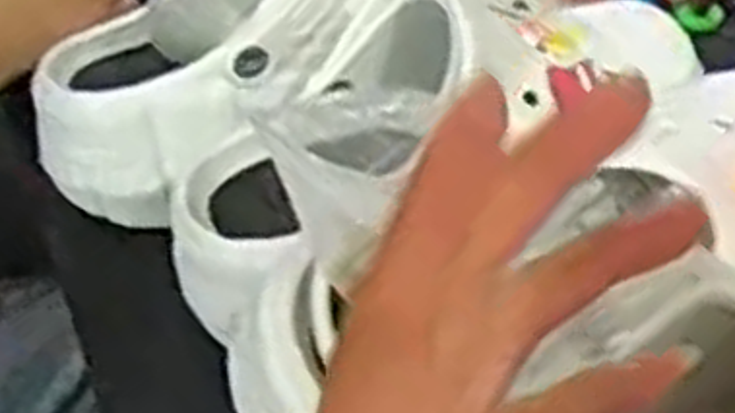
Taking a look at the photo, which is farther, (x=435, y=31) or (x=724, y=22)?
(x=724, y=22)

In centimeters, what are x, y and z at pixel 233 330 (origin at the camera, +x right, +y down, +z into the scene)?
(-5.5, 5.1, 56.6)

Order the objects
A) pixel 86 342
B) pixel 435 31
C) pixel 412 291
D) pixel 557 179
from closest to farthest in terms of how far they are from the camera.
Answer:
pixel 412 291, pixel 557 179, pixel 435 31, pixel 86 342

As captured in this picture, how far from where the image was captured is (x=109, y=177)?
2.067 ft

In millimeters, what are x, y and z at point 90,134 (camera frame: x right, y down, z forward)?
(-124, -32, 616)

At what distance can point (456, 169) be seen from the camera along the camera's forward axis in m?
0.232

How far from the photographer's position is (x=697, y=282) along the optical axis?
41.2cm

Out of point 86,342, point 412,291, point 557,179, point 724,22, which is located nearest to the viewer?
point 412,291

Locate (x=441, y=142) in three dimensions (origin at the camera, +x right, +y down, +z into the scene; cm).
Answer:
(1.2, -1.1, 23.1)

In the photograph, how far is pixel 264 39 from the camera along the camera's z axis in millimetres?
609

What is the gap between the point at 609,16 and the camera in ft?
2.069

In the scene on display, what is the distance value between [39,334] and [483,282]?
67.2 cm

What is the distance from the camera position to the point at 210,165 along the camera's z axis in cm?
56.4

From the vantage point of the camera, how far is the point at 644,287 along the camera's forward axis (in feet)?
1.350

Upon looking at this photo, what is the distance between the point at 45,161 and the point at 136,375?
1.029ft

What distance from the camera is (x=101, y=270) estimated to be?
0.844m

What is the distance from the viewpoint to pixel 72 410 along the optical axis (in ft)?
2.934

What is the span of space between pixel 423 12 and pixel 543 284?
0.316 m

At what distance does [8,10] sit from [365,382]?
0.543 meters

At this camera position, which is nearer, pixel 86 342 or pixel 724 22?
pixel 724 22

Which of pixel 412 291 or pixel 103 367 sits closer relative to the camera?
pixel 412 291

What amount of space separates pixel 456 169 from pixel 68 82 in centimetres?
43.9
